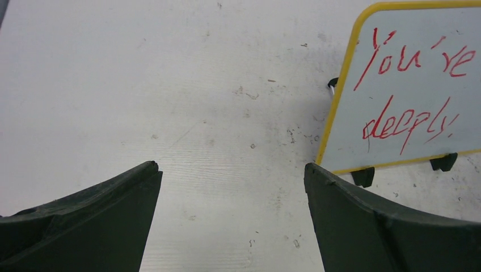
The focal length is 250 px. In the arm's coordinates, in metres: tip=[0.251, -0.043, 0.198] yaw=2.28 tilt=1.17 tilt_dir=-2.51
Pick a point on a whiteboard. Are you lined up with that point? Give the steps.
Whiteboard: pixel (405, 114)
Going straight down, the gripper lands at: (213, 189)
Gap right in the picture ≈ 0.222 m
Gap up in the picture ≈ 0.085 m
Picture right, in the arm's axes = (cos(yaw), sin(yaw)) = (cos(2.28), sin(2.28)) = (-0.651, 0.759)
Picture up, in the arm's axes = (-sin(yaw), cos(yaw)) = (-0.759, -0.651)
Move = gap right × picture right + gap up × picture up = 0.222 × (-0.651, 0.759) + 0.085 × (-0.759, -0.651) = (-0.209, 0.113) m
Target = tip + move = (0.251, -0.043) + (-0.209, 0.113) = (0.042, 0.070) m
Length of the move = √((-0.209)² + 0.113²) = 0.238 m
Lined up (within 0.02 m)? 0.238 ≥ 0.02, so no
